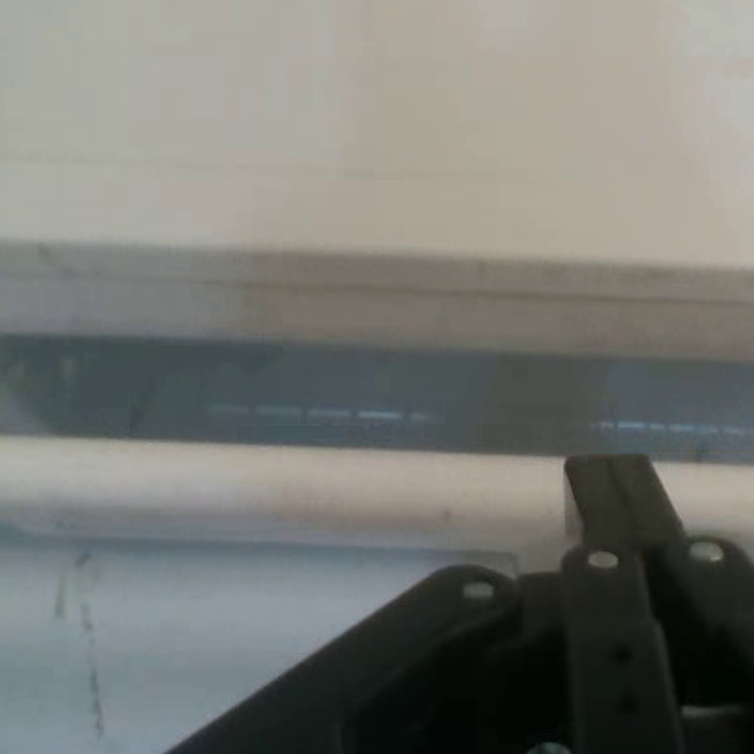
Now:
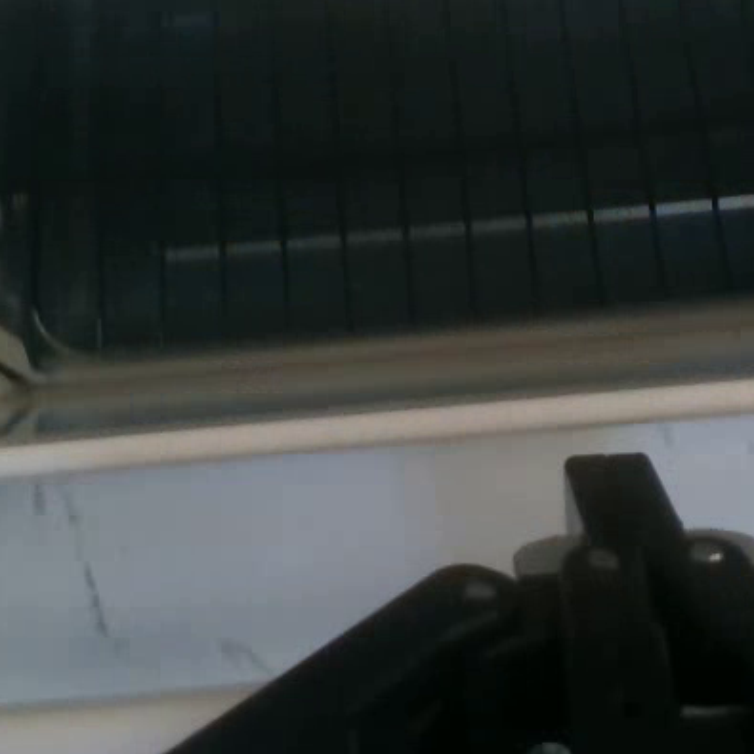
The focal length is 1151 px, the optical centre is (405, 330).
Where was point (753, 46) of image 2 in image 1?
hidden
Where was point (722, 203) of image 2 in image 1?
[678, 422]
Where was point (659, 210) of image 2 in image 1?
[624, 422]
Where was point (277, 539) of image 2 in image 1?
[262, 668]
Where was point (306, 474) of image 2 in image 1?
[295, 613]
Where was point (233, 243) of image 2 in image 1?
[260, 402]
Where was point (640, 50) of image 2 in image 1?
hidden
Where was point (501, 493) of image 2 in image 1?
hidden
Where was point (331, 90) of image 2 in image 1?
hidden
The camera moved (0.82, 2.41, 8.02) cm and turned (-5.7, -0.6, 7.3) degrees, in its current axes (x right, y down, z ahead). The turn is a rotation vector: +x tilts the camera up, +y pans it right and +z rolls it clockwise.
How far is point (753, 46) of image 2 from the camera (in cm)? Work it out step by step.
Match in image 1: hidden, so can't triangulate
Depth ≈ 49.1 cm
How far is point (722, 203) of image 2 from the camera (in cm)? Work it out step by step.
Match in image 1: (678, 422)
Lens distortion: small
Without the rotation = (678, 422) rotated by (5.7, 0.6, -7.3) degrees = (693, 271)
Disparity in y = 271 - 203 = 68 px
Pixels from centre = 271 - 330 = -59 px
Depth = (focal length * move down - pixels from centre * move ahead) / disparity = (1151 * 2.41 - (-59) * 8.02) / 68 = (2773.91 - (-473.18)) / 68 = 3247.09 / 68 = 47.8 cm
